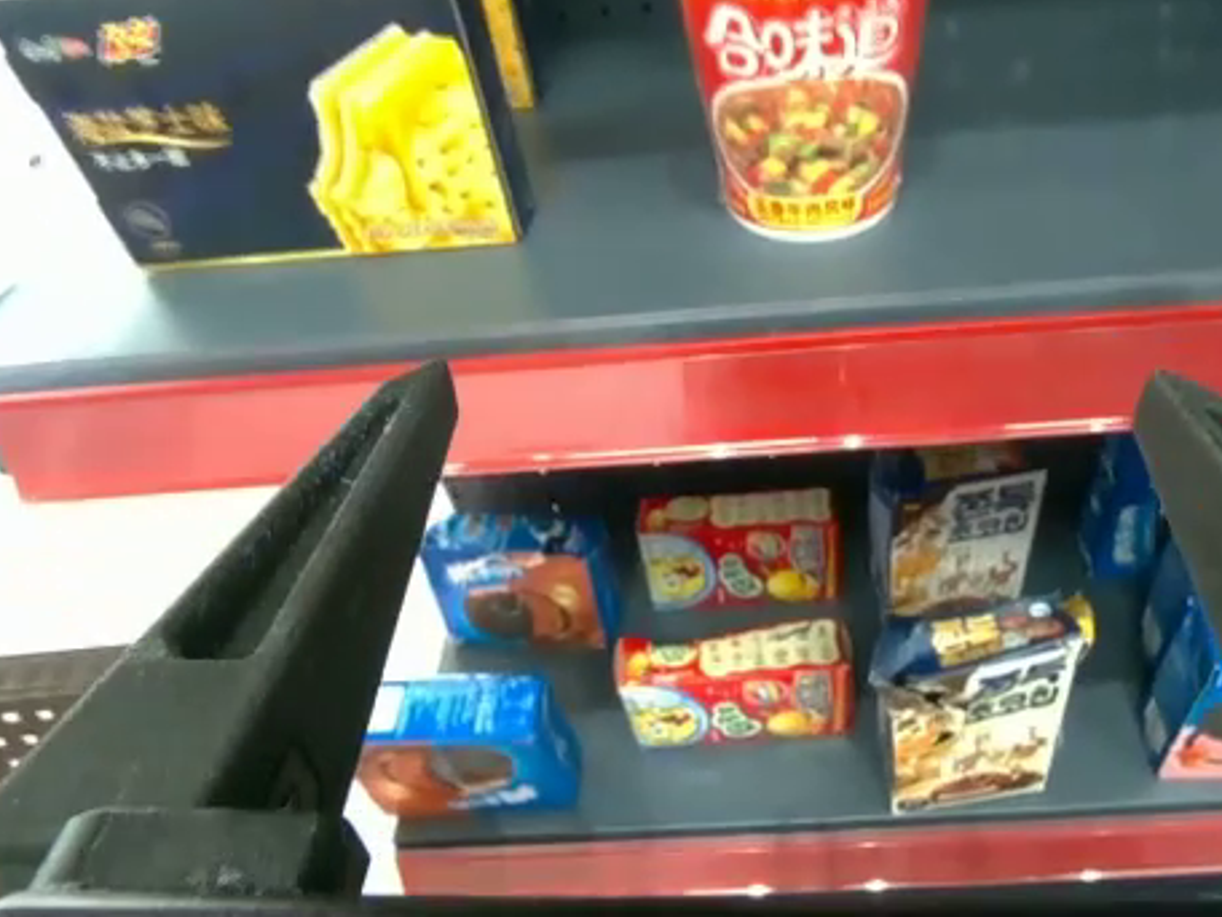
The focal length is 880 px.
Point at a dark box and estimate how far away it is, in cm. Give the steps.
Position in the image: (272, 108)
Edges: (61, 141), (501, 93)
Size in the image = sqrt((501 - 61)^2 + (141 - 93)^2) = 443 px
Actual size ≈ 15.8 cm
Distance from the camera = focal length * actual size / size in the image = 880 * 15.8 / 443 = 31.4 cm
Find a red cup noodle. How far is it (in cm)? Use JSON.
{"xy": [802, 84], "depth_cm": 27.6}
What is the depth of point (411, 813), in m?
0.58
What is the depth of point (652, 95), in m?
0.43
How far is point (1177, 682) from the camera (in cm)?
53.0
